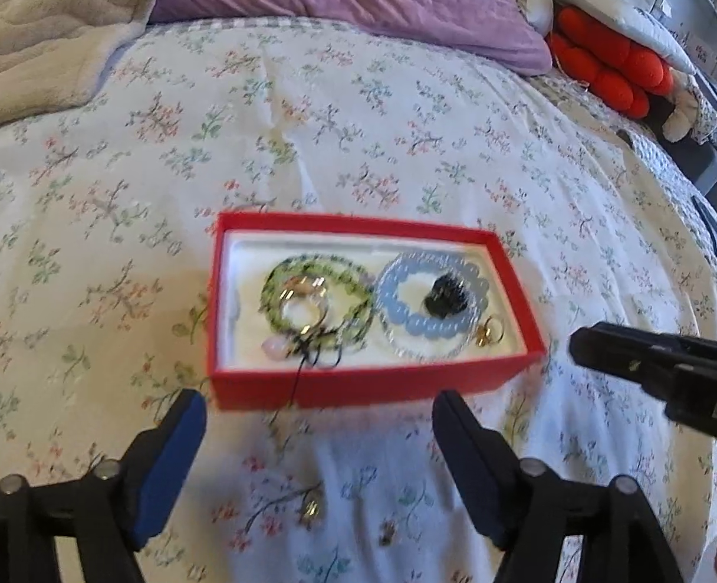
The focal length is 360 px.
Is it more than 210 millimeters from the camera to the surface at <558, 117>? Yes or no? yes
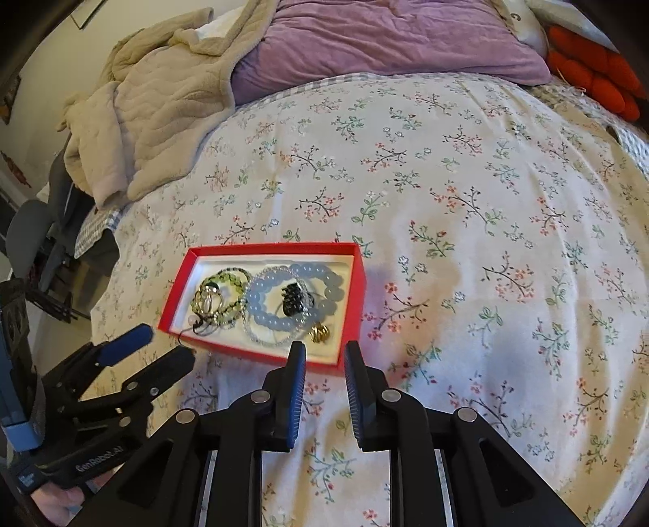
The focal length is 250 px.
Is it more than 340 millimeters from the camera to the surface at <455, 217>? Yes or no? no
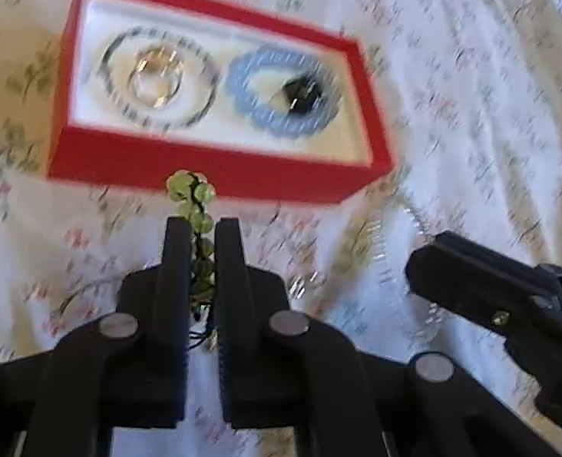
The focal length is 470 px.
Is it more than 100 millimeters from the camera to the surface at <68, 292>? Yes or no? yes
